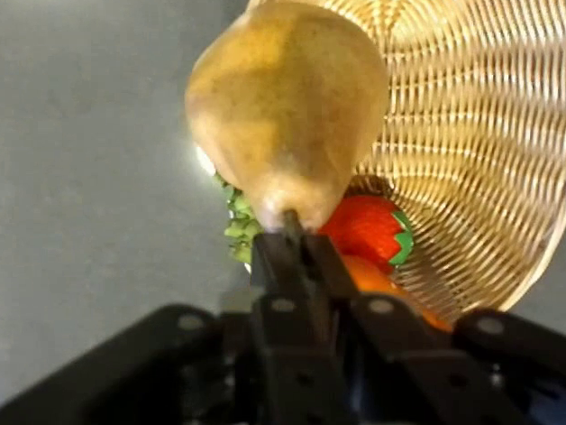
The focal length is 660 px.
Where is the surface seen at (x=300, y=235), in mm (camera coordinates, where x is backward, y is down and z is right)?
(-169, 6, 4)

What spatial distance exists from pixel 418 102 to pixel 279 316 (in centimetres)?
25.1

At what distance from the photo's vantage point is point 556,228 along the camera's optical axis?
33.3cm

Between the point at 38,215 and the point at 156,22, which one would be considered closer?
the point at 156,22

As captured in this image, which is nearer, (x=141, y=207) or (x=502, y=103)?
(x=502, y=103)

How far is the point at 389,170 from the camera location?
0.367 m

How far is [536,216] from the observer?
0.343 meters

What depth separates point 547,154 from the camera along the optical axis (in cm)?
33.1

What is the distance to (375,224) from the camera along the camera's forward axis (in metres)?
0.338

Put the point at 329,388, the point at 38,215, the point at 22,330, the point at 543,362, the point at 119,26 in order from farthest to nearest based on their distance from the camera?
1. the point at 22,330
2. the point at 38,215
3. the point at 119,26
4. the point at 543,362
5. the point at 329,388

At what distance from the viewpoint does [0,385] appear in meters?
0.432

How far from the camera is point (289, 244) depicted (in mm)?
163

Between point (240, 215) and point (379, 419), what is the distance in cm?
19.6

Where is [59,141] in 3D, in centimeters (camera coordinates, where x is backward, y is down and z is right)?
(-35.6, -4.0, -12.5)

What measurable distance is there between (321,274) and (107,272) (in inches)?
10.75

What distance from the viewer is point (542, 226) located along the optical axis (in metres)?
0.340

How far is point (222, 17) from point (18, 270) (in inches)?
7.78

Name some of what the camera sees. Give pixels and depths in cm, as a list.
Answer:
- wicker basket (489, 59): 34.1 cm
- red fruit (360, 226): 33.8 cm
